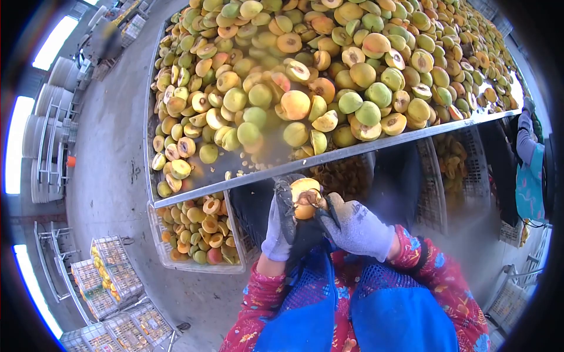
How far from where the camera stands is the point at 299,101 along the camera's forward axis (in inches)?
14.17

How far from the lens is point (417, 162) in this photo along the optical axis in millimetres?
406

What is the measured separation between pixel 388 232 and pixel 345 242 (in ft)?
0.262

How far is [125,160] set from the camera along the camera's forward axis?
1.156 metres

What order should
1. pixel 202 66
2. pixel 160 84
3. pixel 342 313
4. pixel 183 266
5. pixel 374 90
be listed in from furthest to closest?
1. pixel 183 266
2. pixel 160 84
3. pixel 202 66
4. pixel 374 90
5. pixel 342 313

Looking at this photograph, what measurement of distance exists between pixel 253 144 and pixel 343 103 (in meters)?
0.235

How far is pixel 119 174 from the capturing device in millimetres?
1167

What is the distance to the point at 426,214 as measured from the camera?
24.23 inches

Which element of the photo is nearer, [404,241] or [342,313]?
[342,313]

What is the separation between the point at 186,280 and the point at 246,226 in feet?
3.014

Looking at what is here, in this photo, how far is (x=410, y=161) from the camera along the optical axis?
0.401m

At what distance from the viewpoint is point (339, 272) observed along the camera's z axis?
0.292 meters

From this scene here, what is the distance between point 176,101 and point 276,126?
316 mm

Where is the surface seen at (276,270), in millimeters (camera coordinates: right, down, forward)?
(-9, 173, 308)

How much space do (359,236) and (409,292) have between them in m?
0.126

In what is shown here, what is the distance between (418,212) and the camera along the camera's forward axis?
2.240 feet

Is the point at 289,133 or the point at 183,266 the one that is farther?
the point at 183,266

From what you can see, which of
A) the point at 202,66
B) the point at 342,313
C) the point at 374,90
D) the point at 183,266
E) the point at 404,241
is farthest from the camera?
the point at 183,266

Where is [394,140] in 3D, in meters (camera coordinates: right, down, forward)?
(0.258, -0.087, 0.347)

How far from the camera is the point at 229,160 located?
48.8cm

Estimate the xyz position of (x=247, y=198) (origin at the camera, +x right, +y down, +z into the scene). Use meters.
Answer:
(-0.094, 0.054, 0.493)

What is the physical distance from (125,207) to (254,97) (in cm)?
160.1

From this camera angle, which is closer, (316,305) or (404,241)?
(316,305)
